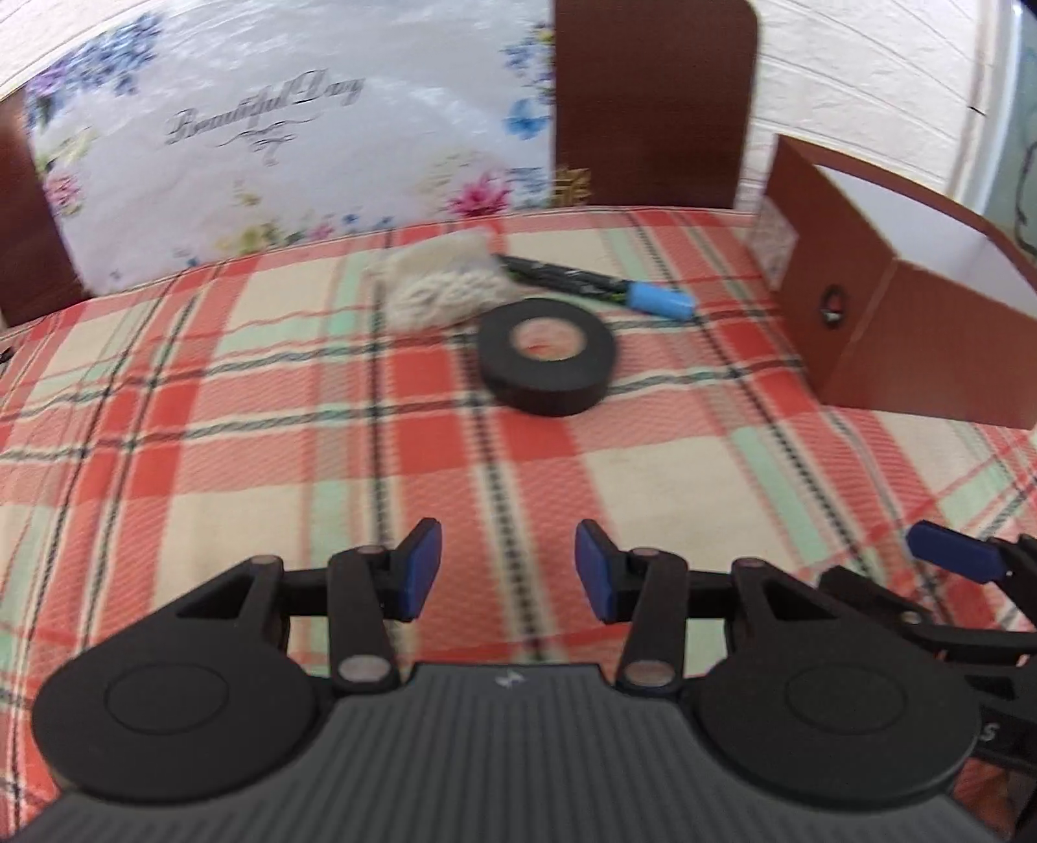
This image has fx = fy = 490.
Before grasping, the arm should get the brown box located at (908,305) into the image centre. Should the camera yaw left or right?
Right.
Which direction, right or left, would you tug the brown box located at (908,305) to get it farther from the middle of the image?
Right.
